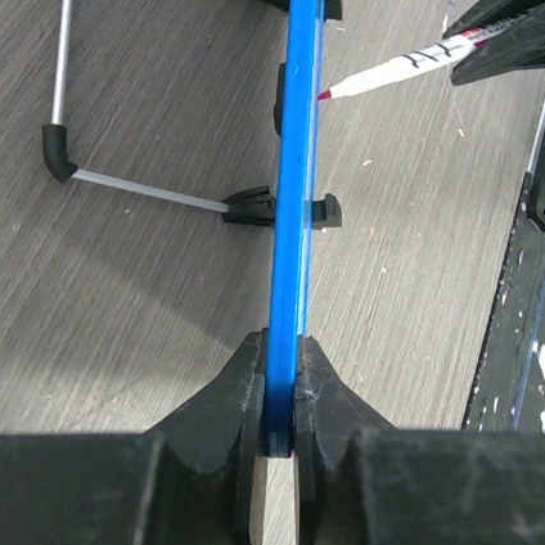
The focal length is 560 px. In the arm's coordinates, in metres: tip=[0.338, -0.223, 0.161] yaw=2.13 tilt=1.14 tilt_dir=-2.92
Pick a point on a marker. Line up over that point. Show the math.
Marker: at (451, 50)
Spot straight below the gripper: (101, 356)
Error right in the picture ≈ 0.102 m
Error up in the picture ≈ 0.131 m
Picture right, in the arm's axes = (cos(yaw), sin(yaw)) = (cos(2.13), sin(2.13)) = (-0.531, 0.848)
Picture up, in the arm's axes = (-sin(yaw), cos(yaw)) = (-0.848, -0.531)
Move = error right * picture right + error up * picture up = 0.102 * (-0.531, 0.848) + 0.131 * (-0.848, -0.531) = (-0.165, 0.017) m
Target = tip + move = (0.338, -0.223) + (-0.165, 0.017) = (0.173, -0.206) m
Length of the move = sqrt((-0.165)^2 + 0.017^2) = 0.166 m
Lined up to begin with (within 0.02 m)? 0.166 >= 0.02, so no
